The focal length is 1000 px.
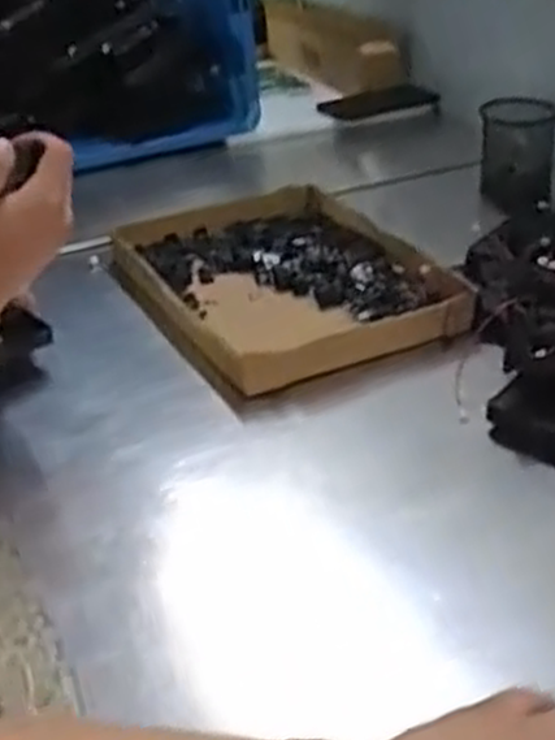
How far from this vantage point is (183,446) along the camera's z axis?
2.397 feet

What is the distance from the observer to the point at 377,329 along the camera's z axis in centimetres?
82.7

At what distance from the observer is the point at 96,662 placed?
564mm

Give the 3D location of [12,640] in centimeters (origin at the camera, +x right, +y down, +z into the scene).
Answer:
(-14.7, 15.1, 57.9)

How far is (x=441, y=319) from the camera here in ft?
2.74

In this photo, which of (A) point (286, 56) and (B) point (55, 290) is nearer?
(B) point (55, 290)

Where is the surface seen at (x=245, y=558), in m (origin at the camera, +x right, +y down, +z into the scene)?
(-0.019, 0.117, 0.630)

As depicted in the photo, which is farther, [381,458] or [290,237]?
[290,237]

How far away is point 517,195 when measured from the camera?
1106mm

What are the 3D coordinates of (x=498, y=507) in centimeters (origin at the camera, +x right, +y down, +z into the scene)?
(14.8, 9.2, 66.4)

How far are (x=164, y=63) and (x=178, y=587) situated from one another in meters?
0.86

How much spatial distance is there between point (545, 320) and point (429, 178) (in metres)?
0.54

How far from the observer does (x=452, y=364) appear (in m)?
0.80

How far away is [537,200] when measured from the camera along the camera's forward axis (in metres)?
1.08

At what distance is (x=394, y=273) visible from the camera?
2.998 feet

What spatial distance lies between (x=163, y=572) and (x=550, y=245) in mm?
499

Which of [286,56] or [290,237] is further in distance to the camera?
[286,56]

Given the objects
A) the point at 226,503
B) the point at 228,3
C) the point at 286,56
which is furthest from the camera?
the point at 286,56

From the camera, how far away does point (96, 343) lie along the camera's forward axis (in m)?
0.86

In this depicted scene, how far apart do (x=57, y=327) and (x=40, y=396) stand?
100 mm

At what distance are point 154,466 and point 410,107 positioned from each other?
82.4 cm

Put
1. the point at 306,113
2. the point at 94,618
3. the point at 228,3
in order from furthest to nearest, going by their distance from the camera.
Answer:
1. the point at 306,113
2. the point at 228,3
3. the point at 94,618

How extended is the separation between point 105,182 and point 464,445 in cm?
65.7
